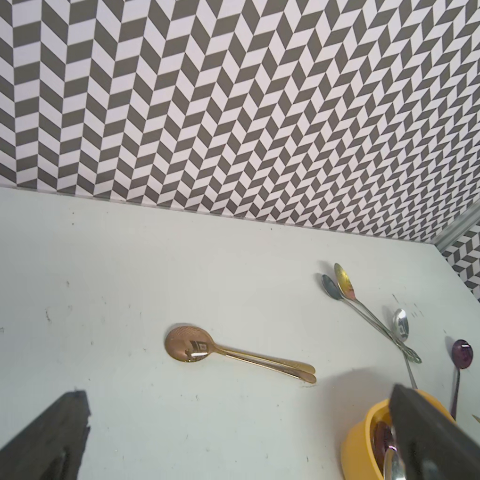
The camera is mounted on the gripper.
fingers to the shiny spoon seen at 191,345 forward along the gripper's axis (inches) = 9
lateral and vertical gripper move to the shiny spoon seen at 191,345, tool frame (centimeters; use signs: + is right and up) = (-3, -23)
